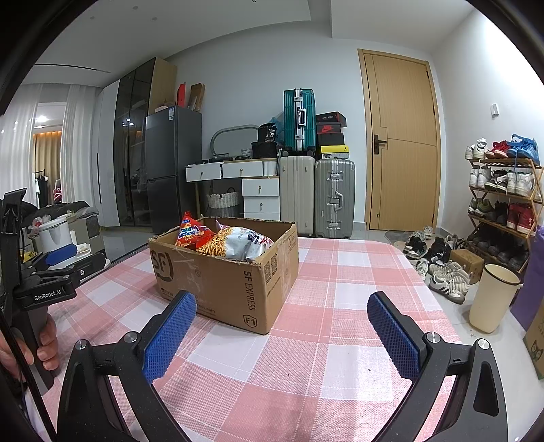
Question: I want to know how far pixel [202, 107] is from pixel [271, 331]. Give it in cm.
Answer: 279.8 centimeters

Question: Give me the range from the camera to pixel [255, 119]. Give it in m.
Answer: 2.118 meters

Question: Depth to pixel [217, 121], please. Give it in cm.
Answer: 219.3 centimeters

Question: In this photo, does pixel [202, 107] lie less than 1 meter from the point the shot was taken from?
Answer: no

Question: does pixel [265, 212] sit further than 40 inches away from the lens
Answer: yes

